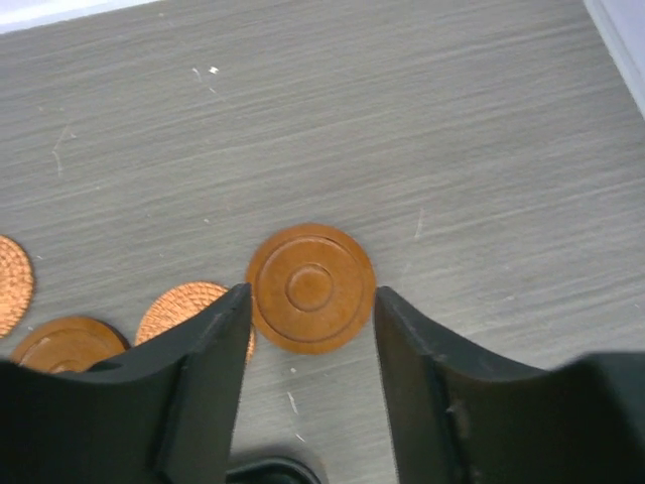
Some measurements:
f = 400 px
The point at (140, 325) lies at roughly 33.0 cm from the camera.
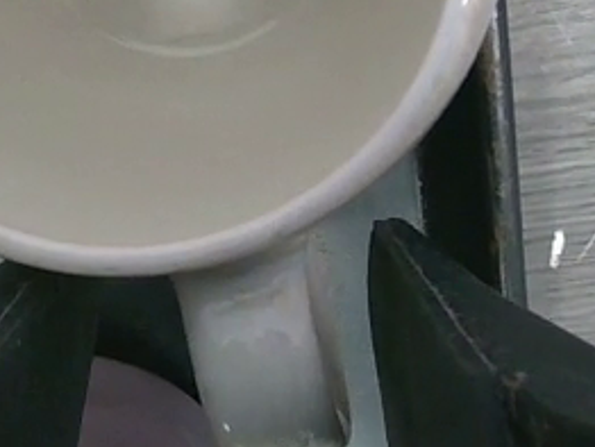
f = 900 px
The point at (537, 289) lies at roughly 19.7 cm from the camera.
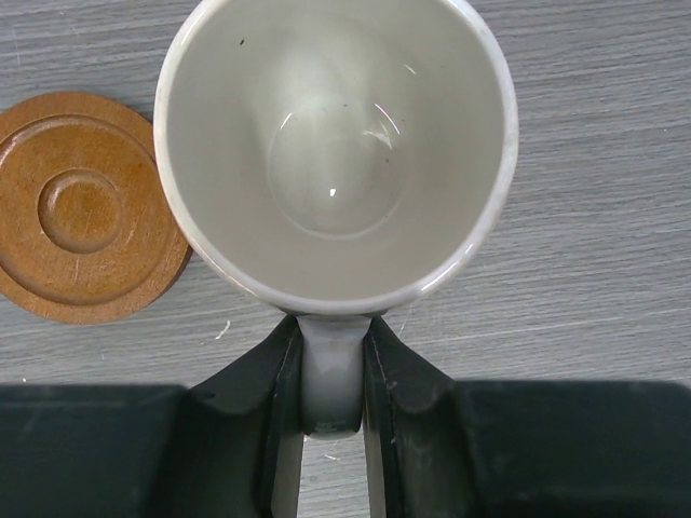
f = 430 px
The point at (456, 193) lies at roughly 11.6 cm from the camera.
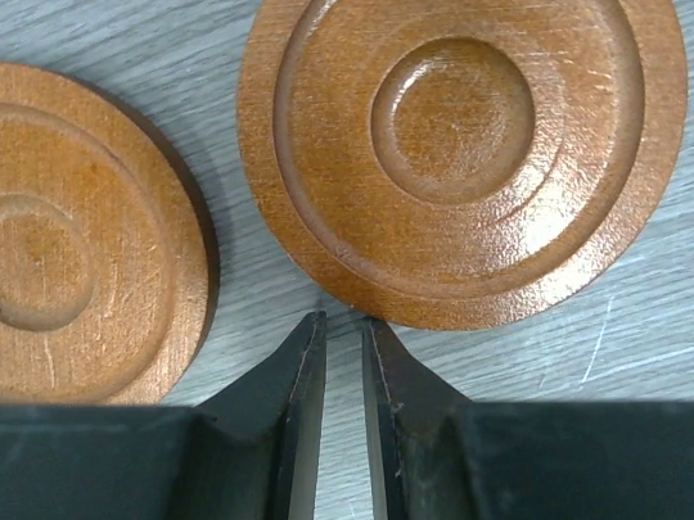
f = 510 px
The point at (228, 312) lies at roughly 15.2 cm from the camera.
